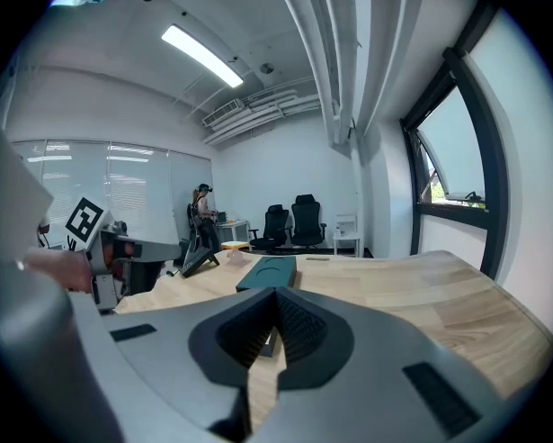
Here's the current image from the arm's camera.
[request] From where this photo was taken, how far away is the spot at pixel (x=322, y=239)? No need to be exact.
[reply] approx. 7 feet
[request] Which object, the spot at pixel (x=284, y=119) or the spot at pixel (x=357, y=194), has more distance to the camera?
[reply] the spot at pixel (x=284, y=119)
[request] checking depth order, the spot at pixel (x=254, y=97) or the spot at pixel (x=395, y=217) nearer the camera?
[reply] the spot at pixel (x=395, y=217)
